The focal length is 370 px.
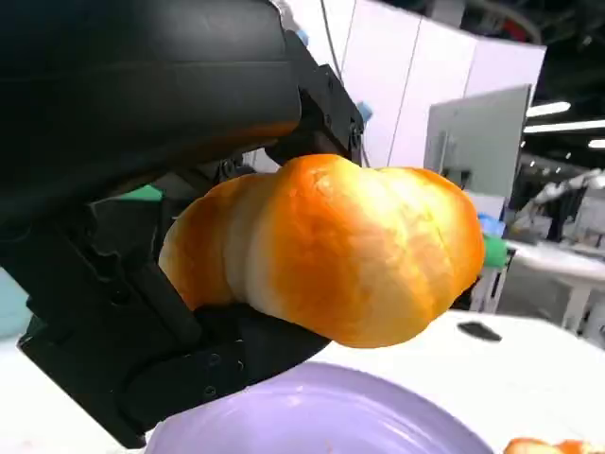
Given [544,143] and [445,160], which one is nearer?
[445,160]

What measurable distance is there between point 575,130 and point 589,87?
0.519 m

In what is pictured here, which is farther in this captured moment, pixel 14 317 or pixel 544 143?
pixel 544 143

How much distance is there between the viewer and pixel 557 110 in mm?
4412

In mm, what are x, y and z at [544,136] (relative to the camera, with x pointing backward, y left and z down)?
(-4500, -2886, -1126)

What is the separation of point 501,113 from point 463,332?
0.924 m

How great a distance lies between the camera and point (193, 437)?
0.209 meters

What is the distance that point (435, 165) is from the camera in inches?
57.90

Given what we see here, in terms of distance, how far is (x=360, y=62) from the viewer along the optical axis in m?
1.861

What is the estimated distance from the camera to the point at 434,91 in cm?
189.9

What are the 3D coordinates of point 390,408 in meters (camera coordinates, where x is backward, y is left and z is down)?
(-0.263, -0.059, 0.128)

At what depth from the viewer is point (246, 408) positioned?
0.793 feet

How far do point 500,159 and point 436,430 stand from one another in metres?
1.112

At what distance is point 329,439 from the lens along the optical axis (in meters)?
0.233

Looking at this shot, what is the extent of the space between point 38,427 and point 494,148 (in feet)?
4.216

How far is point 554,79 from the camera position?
13.285 feet

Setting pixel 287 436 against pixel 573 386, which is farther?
pixel 573 386
